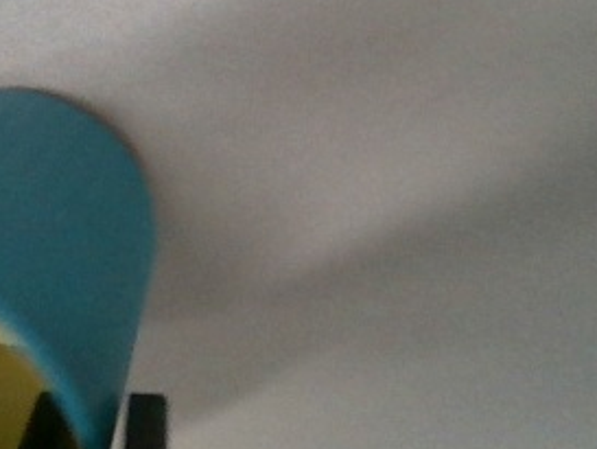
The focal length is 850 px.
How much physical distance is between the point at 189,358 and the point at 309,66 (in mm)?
87

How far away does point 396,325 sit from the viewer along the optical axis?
0.765 ft

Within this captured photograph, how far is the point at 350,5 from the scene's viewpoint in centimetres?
20.3

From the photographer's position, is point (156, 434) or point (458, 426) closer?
point (156, 434)

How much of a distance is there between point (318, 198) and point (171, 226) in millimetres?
39

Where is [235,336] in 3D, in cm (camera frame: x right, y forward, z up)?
(-1.8, 23.5, -3.0)

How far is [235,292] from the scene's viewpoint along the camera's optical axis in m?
0.230

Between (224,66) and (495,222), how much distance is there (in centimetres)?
7.8

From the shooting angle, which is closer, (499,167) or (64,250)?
(64,250)

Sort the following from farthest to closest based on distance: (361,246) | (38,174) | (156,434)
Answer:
(361,246) > (38,174) > (156,434)

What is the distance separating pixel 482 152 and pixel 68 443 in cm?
12.4

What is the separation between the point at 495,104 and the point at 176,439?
0.127 meters

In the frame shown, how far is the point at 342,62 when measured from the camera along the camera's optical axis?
0.208m

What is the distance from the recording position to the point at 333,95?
0.692 feet

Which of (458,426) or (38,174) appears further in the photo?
(458,426)

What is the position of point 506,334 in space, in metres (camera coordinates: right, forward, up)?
(0.053, 0.234, -0.028)

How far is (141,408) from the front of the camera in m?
0.152

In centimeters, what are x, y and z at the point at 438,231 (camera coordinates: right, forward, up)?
(3.5, 22.4, -0.1)

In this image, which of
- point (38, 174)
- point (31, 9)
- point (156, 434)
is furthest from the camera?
point (31, 9)

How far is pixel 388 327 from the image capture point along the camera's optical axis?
0.765 feet

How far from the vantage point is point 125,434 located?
14.4cm

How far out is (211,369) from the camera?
0.783 feet

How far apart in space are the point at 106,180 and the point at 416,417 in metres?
0.110
